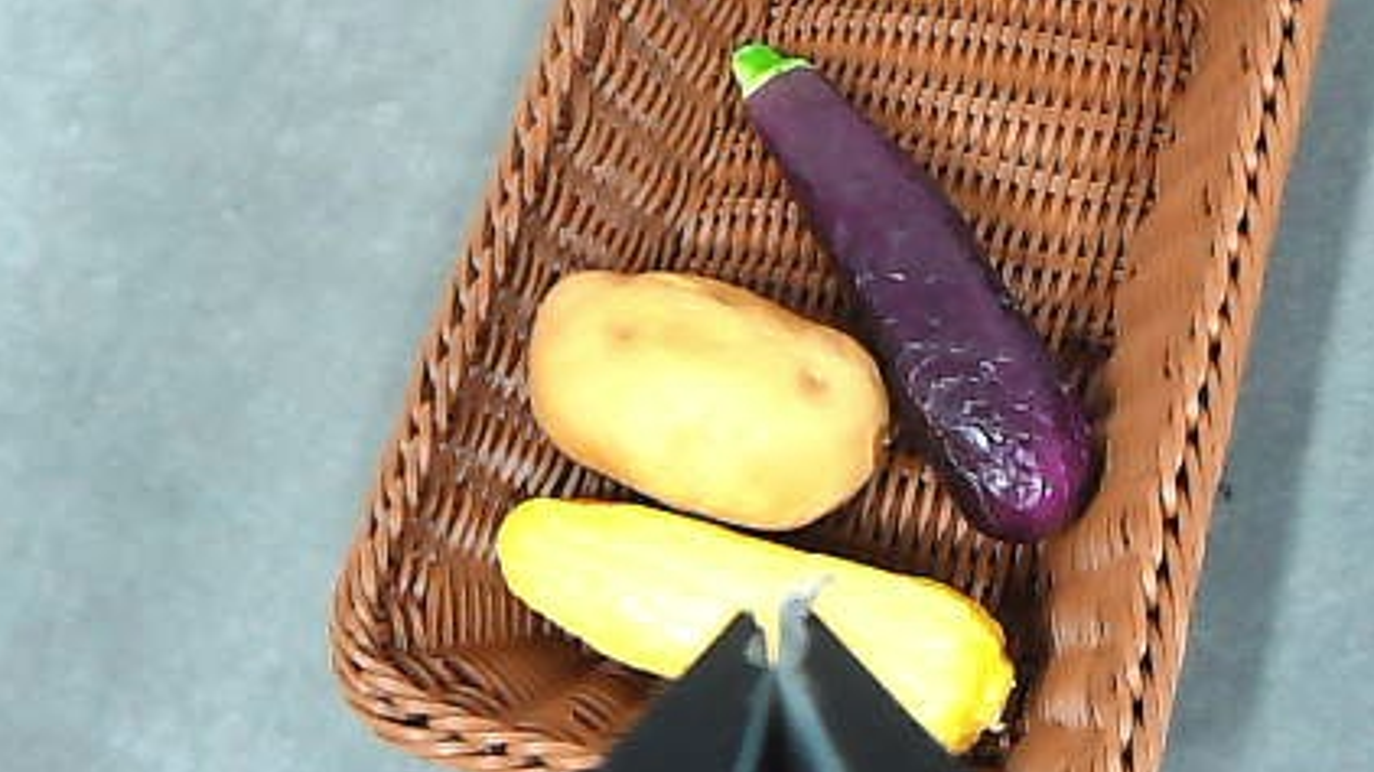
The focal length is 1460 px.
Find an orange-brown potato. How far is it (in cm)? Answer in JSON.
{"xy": [704, 395], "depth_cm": 34.3}
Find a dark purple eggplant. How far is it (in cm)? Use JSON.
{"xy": [926, 307], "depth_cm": 36.0}
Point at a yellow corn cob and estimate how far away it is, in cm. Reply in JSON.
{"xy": [672, 581], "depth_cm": 34.8}
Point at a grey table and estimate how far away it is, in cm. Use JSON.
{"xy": [86, 73], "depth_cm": 49.6}
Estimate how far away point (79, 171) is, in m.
0.48
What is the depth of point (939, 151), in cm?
42.2
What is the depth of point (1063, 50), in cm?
42.4
